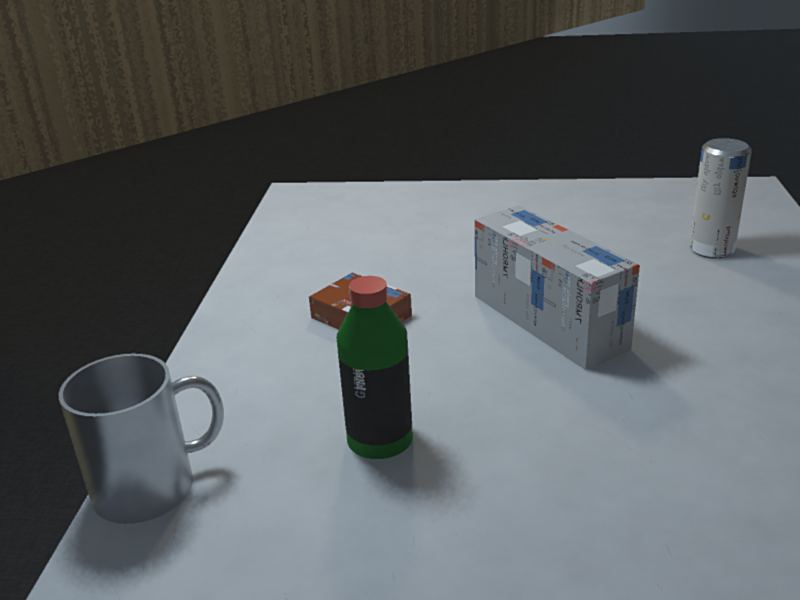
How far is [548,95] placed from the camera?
4.04 metres

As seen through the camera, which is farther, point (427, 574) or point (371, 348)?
point (371, 348)

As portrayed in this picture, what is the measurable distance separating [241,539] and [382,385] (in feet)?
0.53

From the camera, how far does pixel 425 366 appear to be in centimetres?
84.1

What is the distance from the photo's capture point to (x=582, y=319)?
0.80 metres

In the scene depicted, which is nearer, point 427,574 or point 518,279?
point 427,574

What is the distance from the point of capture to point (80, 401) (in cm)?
67.6

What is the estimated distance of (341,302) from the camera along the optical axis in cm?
90.4

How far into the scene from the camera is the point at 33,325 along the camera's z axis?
2369 mm

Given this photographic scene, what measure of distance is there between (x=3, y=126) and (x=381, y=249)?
2.81m

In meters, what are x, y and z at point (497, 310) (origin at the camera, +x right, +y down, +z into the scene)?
(0.107, 0.012, 0.925)

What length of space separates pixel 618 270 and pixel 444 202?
0.44 meters

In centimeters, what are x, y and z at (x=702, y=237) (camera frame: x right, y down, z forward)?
(35.9, -7.4, 100.0)

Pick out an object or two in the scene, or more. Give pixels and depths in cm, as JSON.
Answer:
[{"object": "bottle", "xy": [374, 373], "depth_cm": 67.8}, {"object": "box", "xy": [556, 285], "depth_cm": 81.9}]

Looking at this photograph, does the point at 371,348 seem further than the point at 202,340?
No

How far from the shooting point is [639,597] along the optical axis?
22.91 inches

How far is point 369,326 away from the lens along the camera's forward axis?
66.8cm

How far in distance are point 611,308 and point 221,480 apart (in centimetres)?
39.1
